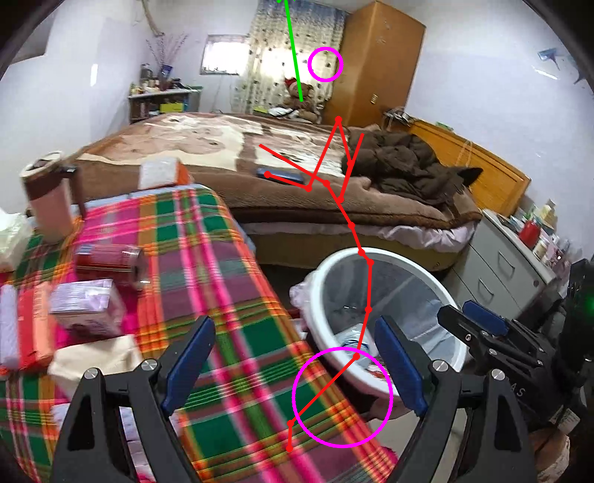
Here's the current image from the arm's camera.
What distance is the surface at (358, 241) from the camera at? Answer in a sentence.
In camera coordinates, the surface at (358, 241) has a depth of 66.3cm.

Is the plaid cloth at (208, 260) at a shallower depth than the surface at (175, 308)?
No.

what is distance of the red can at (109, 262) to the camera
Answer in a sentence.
The red can at (109, 262) lies at roughly 17.7cm from the camera.

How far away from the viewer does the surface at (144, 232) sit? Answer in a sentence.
Along the camera's viewing axis, the surface at (144, 232) is 28.5cm out.

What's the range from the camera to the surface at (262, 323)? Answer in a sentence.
From the look of it, the surface at (262, 323) is 22.1cm from the camera.

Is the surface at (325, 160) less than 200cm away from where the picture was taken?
Yes.

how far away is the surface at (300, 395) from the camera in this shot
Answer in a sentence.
The surface at (300, 395) is at a depth of 17.3cm.

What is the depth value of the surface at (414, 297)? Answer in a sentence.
From the lens, the surface at (414, 297) is about 35.5cm away.

